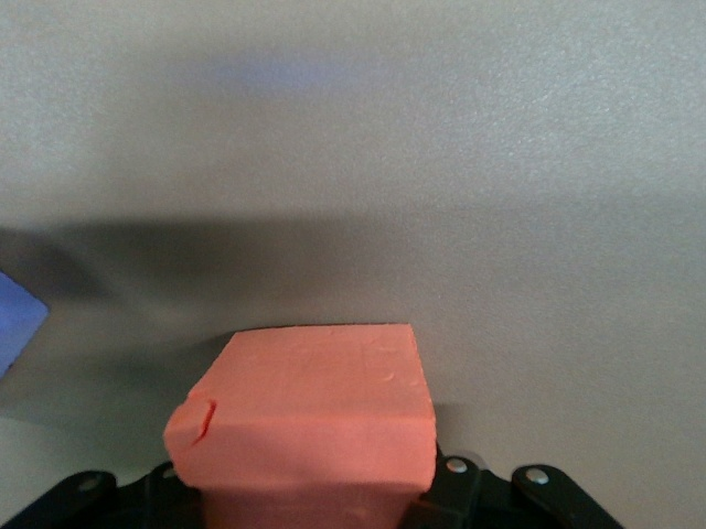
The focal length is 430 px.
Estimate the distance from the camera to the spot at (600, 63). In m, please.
0.131 m
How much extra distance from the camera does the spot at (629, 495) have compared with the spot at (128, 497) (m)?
0.060 m
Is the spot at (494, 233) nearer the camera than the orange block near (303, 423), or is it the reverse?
The orange block near (303, 423)
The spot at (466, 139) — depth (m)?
0.139 m
